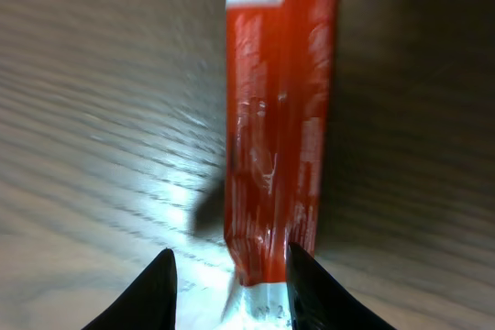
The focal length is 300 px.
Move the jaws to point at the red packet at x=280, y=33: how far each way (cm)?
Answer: 1.5 cm right and 7.0 cm up.
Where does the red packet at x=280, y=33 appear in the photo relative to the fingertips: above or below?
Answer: Above.
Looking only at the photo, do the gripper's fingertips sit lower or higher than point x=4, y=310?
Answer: Higher.
